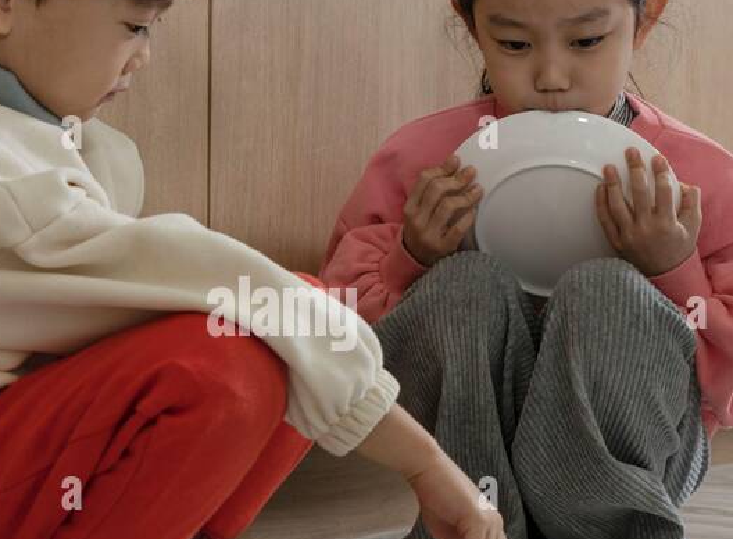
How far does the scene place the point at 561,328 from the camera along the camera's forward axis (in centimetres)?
154

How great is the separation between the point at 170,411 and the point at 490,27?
682mm

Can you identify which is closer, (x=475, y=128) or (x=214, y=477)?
(x=214, y=477)

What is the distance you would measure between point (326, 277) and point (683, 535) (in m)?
0.40

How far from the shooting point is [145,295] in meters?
1.07

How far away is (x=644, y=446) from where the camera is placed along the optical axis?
60.3 inches

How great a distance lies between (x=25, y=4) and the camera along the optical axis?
1.16m

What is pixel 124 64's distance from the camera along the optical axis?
1.20 m

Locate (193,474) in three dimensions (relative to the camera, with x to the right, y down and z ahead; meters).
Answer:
(-0.10, 0.12, 1.06)

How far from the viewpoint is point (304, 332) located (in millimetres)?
1073

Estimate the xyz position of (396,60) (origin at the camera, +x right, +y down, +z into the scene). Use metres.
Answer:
(0.03, -0.21, 1.81)

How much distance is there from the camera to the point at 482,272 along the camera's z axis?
61.5 inches

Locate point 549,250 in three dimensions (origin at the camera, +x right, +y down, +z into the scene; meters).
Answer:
(0.16, -0.02, 1.59)

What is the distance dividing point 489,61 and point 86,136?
53 cm

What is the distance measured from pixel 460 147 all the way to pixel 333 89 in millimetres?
187

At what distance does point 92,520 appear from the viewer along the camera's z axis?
3.54 feet

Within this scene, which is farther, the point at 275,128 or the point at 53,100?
the point at 275,128

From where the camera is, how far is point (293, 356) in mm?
1067

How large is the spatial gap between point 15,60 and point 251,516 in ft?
1.14

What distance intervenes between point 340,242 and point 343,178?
11cm
